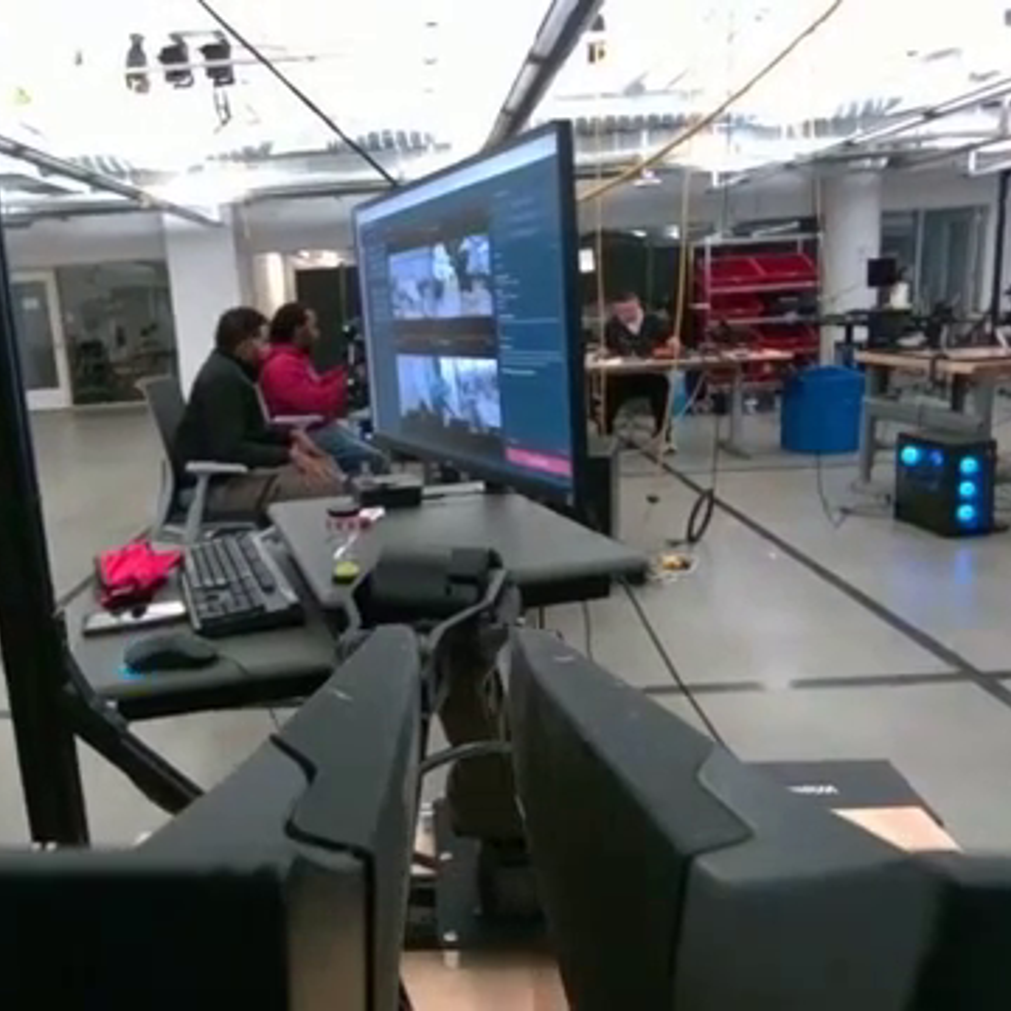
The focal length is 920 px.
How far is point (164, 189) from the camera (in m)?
5.449
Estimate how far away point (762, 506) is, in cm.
548.1
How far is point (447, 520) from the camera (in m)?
1.541
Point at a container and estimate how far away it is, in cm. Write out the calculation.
Position in the image: (821, 394)
Edges: (822, 366), (822, 453)
Size in the image = 453 - 366 = 87 px
Real size: about 60.5 cm
Distance = focal length * real size / size in the image = 920 * 60.5 / 87 = 639.8 cm
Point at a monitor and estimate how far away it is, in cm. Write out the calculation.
Position in the image: (467, 237)
Edges: (461, 164), (479, 475)
Size in the image = sqrt((479 - 461)^2 + (475 - 164)^2) = 312 px
Real size: about 41.3 cm
Distance = focal length * real size / size in the image = 920 * 41.3 / 312 = 121.8 cm
